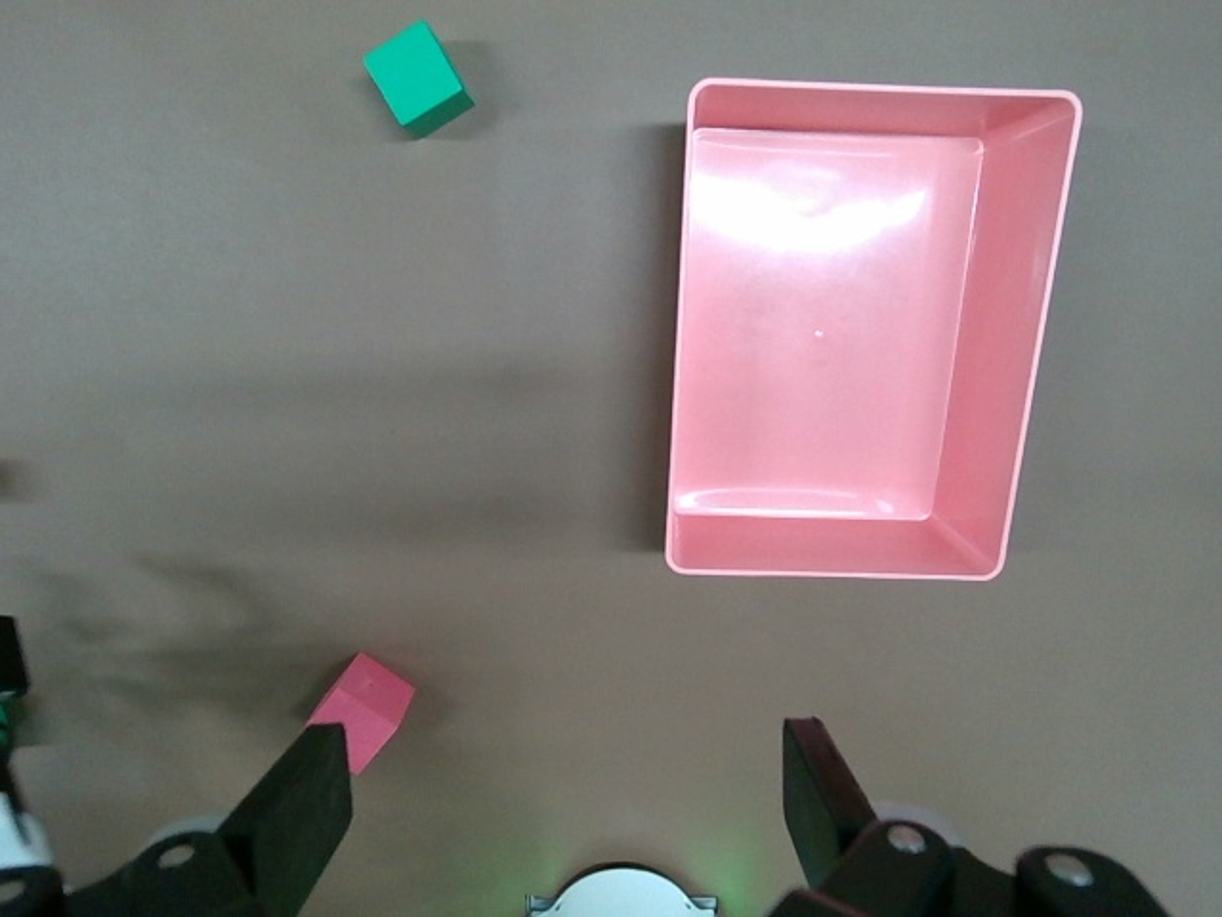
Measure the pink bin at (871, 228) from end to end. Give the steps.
Real size ~ 32.4 cm
Endpoints: (860, 575), (885, 87)
Apparent size = sqrt((885 - 860)**2 + (575 - 87)**2) = 489 px
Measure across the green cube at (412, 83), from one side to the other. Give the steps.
Real size ~ 4.8 cm
Endpoints: (387, 99), (449, 62)
Apparent size = sqrt((449 - 387)**2 + (99 - 62)**2) = 72 px
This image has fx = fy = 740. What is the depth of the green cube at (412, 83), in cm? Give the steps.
Distance = focal length * real size / apparent size = 740 * 4.8 / 72 = 49.3 cm
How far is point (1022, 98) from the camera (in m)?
0.452
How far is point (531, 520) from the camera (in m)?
0.618
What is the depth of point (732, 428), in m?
0.600
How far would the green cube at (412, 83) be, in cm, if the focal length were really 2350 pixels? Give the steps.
Distance = focal length * real size / apparent size = 2350 * 4.8 / 72 = 156.7 cm
